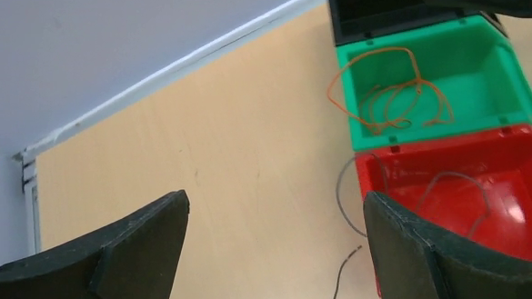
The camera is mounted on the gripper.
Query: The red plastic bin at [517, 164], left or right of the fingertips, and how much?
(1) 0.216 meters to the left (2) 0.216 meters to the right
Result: 2
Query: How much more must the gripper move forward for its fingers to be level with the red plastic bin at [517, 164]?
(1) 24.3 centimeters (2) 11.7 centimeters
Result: 2
